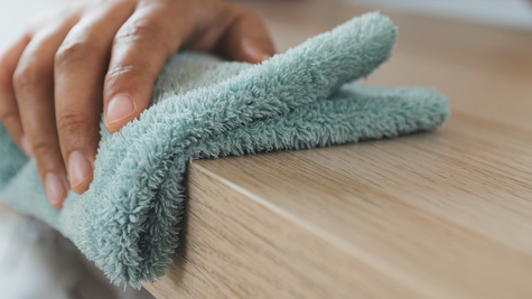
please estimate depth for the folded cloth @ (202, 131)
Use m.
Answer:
approximately 0.455 m
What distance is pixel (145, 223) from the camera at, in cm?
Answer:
approximately 45.2 cm
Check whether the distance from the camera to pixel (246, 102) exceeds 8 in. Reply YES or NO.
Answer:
YES
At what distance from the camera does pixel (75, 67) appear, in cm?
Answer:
approximately 52.4 cm
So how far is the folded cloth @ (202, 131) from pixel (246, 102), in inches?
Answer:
approximately 1.0 in
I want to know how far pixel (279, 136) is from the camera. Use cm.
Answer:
approximately 47.6 cm
